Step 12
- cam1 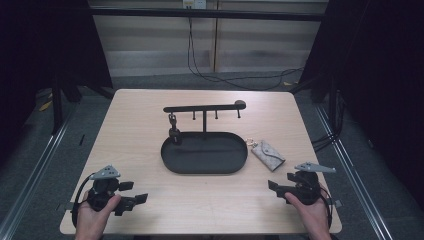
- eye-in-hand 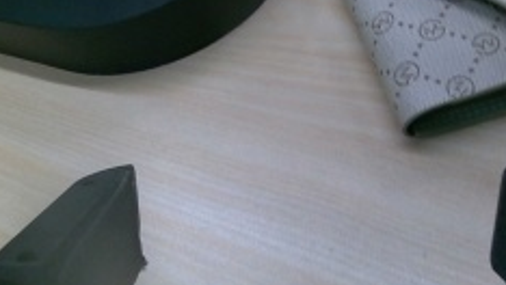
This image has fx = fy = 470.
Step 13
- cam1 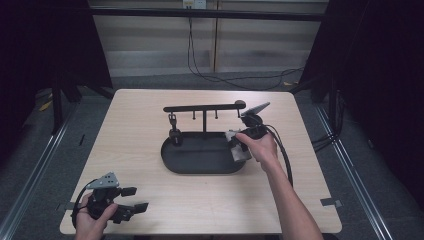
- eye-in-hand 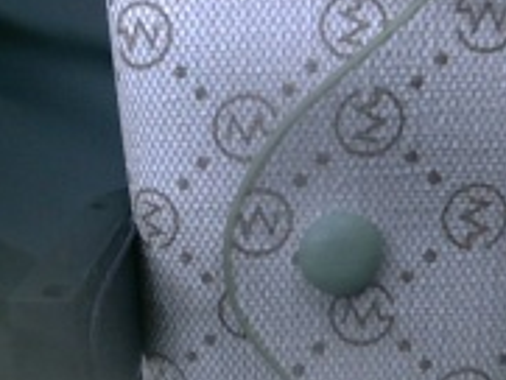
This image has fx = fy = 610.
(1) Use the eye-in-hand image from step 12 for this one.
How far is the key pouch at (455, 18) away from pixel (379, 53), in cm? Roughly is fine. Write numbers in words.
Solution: three centimetres
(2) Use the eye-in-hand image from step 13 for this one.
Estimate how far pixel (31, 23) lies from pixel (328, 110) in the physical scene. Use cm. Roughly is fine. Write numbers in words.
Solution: sixteen centimetres
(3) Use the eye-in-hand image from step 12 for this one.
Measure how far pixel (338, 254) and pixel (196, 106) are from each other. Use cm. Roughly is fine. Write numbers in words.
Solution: eight centimetres
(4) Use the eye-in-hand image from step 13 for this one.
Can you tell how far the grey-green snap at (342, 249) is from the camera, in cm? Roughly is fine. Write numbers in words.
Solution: eight centimetres
